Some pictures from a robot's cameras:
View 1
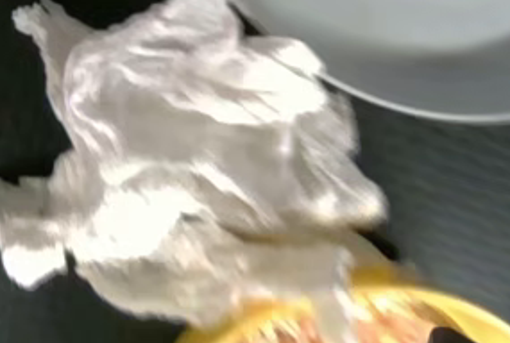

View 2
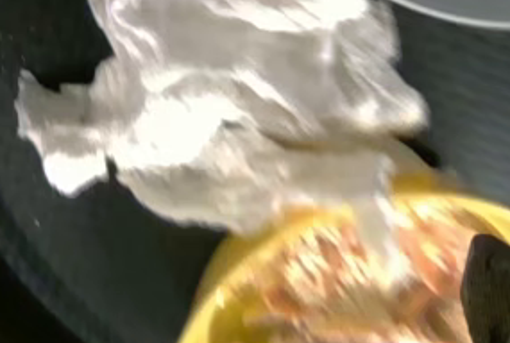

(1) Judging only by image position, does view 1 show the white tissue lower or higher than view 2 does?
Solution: lower
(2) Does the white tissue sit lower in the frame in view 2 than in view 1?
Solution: no
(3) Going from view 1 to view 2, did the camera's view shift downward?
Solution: yes
